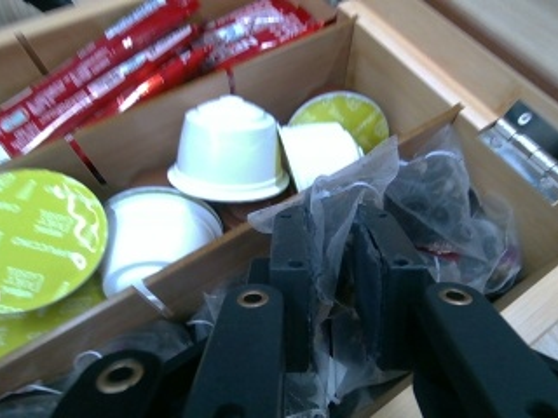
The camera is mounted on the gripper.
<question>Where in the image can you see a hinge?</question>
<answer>(x=543, y=152)</answer>
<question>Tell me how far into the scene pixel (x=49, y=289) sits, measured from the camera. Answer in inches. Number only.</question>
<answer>5.1</answer>
